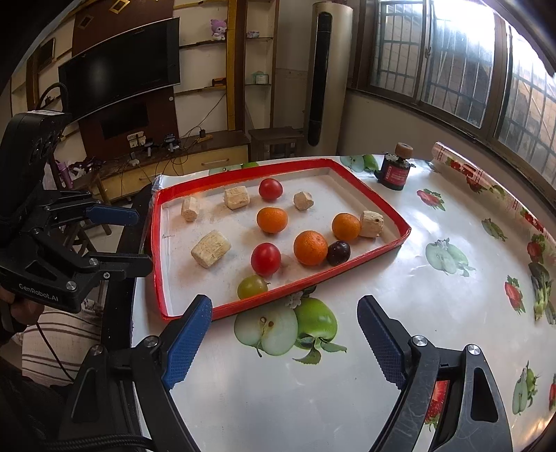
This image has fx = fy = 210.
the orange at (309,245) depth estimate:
21.0 centimetres
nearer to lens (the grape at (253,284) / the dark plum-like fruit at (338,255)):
The grape
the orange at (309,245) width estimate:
3.4 centimetres
